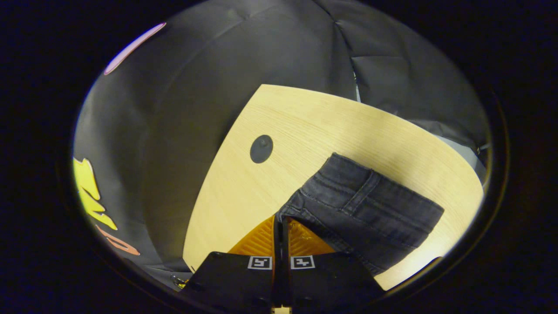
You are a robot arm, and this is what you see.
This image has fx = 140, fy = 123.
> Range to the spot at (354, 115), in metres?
About 0.164 metres.
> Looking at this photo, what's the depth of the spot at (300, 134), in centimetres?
Its depth is about 21.0 centimetres.
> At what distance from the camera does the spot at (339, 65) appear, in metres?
Its depth is about 0.327 metres.
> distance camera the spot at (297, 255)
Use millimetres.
That's 74 millimetres.
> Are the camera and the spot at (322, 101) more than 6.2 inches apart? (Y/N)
Y.
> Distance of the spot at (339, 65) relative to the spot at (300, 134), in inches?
They're about 14.9 inches apart.
